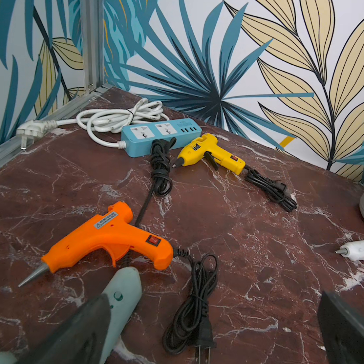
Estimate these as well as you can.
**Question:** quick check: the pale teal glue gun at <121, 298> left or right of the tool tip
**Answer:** left

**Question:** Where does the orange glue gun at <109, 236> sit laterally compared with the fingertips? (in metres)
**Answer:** left: 0.120 metres

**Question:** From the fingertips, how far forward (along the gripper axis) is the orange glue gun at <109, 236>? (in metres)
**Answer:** roughly 0.138 metres

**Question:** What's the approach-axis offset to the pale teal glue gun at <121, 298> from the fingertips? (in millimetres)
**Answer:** roughly 81 millimetres

